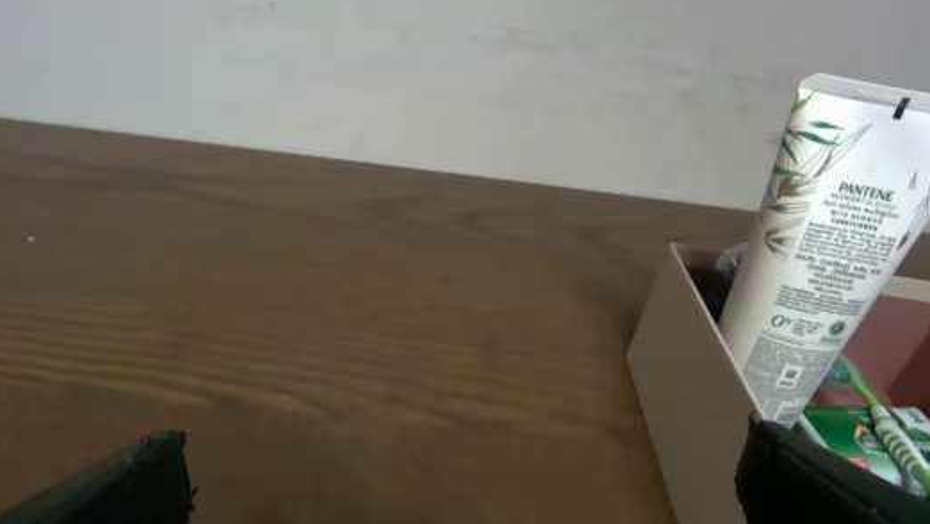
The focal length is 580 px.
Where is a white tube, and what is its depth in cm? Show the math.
Position in the image: (882, 143)
Edges: (768, 182), (895, 270)
Apparent span = √((895 - 768)² + (270 - 182)²) = 155 px
Physical span ≈ 6.5 cm
Distance from the camera = focal length · physical span / apparent span = 580 · 6.5 / 155 = 24.3 cm
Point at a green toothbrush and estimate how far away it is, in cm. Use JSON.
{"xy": [905, 455], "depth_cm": 30.0}
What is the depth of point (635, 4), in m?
0.538
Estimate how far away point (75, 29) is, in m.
0.538
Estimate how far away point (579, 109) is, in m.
0.590
